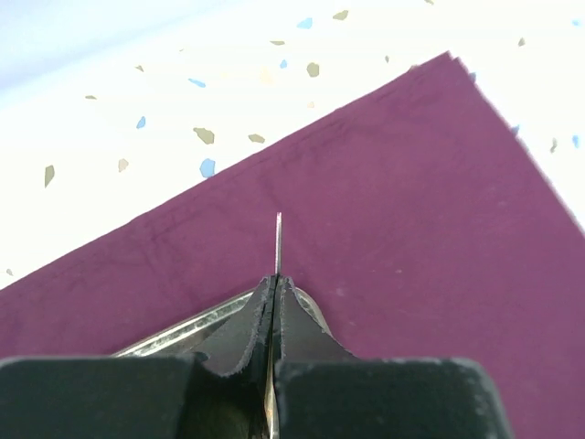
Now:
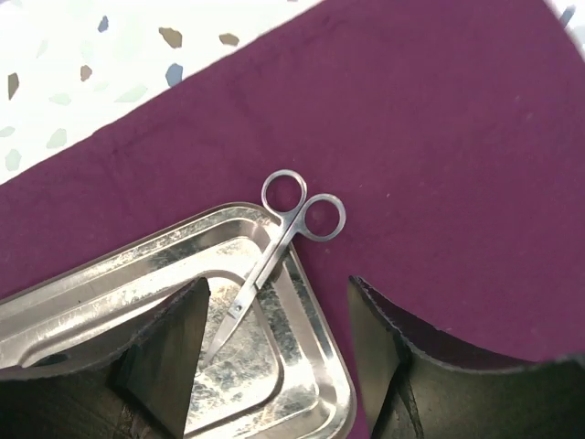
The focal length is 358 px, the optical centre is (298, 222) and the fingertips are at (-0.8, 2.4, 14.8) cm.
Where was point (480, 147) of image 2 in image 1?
[469, 228]
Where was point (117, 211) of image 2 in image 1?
[154, 295]
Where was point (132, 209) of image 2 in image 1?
[169, 293]
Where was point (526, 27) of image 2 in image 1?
[489, 134]
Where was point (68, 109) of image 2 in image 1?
[104, 198]
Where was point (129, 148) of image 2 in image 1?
[166, 235]
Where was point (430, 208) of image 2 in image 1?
[434, 281]
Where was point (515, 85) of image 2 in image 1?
[490, 178]
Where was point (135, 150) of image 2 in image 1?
[172, 236]
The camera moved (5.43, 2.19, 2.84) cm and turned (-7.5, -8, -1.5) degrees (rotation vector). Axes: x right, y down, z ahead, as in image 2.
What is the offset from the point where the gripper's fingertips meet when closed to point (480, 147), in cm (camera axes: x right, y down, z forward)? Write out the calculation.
Same point in image 1: (469, 228)
Lens distortion: small
With the camera's turn undone = (469, 228) rotated by (7.5, 8, 1.5) degrees = (537, 185)
Disparity in x = 537 - 480 = 57 px
Pixels from centre = 537 - 298 = 239 px
Depth = (focal length * move right - pixels from centre * move ahead) / disparity = (358 * 5.43 - 239 * 2.84) / 57 = (1943.94 - 678.76) / 57 = 1265.18 / 57 = 22.2 cm
Right of the camera: about 11.5 cm
Down from the camera: about -4.7 cm
Offset = (right, down, depth) - fingertips = (11.5, -4.7, 22.2) - (-0.8, 2.4, 14.8) = (12.3, -7.1, 7.4) cm
Would closing now pinch that exact spot? no
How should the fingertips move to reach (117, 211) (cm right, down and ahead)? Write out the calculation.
Same point in image 1: (154, 295)
Lens distortion: small
With the camera's turn undone = (154, 295) rotated by (7.5, 8, 1.5) degrees = (210, 242)
Disparity in x = 210 - 117 = 93 px
Pixels from centre = 210 - 298 = -88 px
Depth = (focal length * move right - pixels from centre * move ahead) / disparity = (358 * 5.43 - (-88) * 2.84) / 93 = (1943.94 - (-249.92)) / 93 = 2193.86 / 93 = 23.6 cm
Right of the camera = (x - centre x) * depth / focal length = (117 - 298) * 23.6 / 358 = -11.9 cm
Down from the camera = (y - centre y) * depth / focal length = (211 - 222) * 23.6 / 358 = -0.7 cm
Offset = (right, down, depth) - fingertips = (-11.9, -0.7, 23.6) - (-0.8, 2.4, 14.8) = (-11.1, -3.1, 8.8) cm
Would closing now pinch that exact spot? no
